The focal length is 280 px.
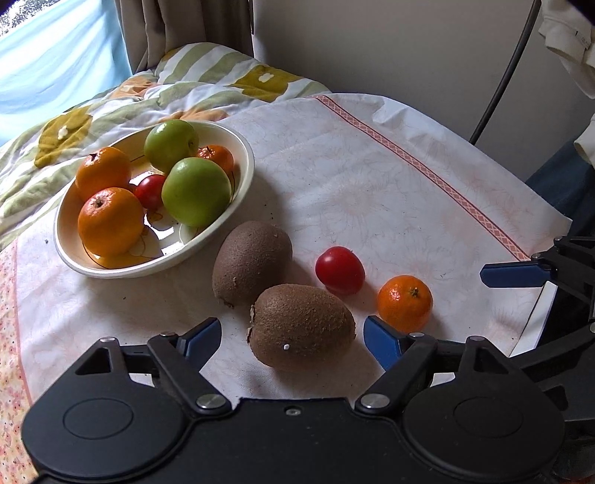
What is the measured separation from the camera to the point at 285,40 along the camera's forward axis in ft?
3.073

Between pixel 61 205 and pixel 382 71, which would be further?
pixel 382 71

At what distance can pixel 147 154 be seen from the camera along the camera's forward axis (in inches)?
8.92

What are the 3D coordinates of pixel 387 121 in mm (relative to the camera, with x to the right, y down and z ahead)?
(126, -183, 325)

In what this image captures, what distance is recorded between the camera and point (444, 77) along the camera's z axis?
1.861ft

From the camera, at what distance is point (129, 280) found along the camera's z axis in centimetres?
19.5

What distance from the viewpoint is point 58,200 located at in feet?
1.578

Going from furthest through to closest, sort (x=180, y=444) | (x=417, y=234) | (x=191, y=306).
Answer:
1. (x=417, y=234)
2. (x=191, y=306)
3. (x=180, y=444)

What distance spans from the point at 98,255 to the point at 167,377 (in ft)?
0.540

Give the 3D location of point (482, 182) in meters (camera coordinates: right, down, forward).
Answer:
(0.206, -0.083, 0.243)

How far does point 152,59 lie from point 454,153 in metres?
1.237

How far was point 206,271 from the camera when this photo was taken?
20.3 centimetres

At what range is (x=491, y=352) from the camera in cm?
7.6

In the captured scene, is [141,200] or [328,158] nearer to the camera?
[141,200]

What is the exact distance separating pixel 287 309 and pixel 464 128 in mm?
789

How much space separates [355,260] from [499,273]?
107mm

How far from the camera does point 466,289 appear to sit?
202mm

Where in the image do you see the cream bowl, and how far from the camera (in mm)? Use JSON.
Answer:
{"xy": [243, 167], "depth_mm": 230}
